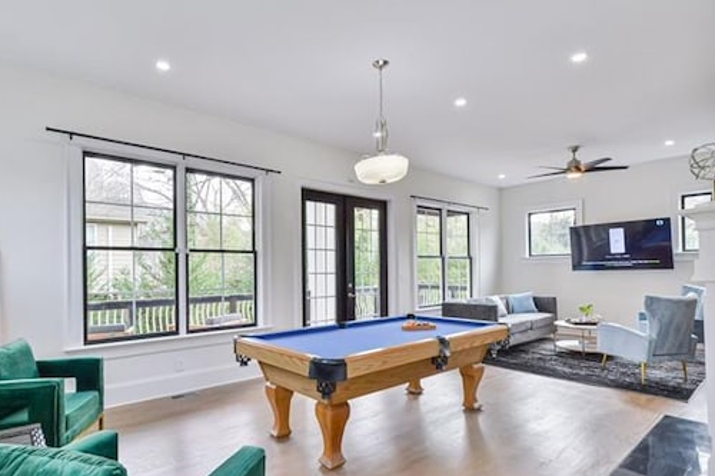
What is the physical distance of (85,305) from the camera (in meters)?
3.39

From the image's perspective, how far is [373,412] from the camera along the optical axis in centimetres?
349

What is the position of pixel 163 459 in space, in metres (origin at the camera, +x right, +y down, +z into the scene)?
(-1.26, 1.44, 2.51)

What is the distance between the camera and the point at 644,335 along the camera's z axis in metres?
4.56

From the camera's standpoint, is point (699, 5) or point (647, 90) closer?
point (699, 5)

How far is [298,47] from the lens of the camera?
10.2 ft

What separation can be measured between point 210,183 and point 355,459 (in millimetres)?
3136

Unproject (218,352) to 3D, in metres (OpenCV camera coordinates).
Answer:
(-1.50, 1.22, 4.22)

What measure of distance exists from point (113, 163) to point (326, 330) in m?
2.51

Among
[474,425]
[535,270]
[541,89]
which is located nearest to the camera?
[474,425]

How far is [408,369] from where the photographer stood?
9.54ft

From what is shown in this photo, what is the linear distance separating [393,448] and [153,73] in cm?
351

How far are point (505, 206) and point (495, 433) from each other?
6.34 meters

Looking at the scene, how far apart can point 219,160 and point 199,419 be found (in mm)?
2601

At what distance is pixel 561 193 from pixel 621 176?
93 centimetres

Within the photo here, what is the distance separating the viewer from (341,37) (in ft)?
9.86

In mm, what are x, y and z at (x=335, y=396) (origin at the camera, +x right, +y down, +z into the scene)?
(-141, 958, 2432)

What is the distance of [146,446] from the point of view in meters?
2.68

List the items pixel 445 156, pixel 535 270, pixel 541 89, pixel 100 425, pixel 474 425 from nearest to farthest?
pixel 100 425 → pixel 474 425 → pixel 541 89 → pixel 445 156 → pixel 535 270

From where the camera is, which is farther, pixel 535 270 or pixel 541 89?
pixel 535 270

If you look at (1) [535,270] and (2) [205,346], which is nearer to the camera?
(2) [205,346]

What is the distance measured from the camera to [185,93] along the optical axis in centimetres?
383

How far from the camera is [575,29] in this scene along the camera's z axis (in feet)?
10.0
